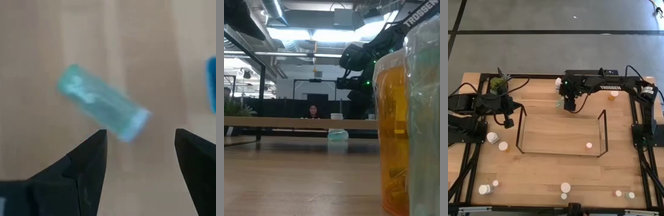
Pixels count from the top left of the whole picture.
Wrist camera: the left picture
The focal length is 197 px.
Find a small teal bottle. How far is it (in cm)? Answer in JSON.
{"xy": [102, 102], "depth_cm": 14.4}
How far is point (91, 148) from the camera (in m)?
0.081
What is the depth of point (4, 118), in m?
0.139
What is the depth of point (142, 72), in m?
0.157
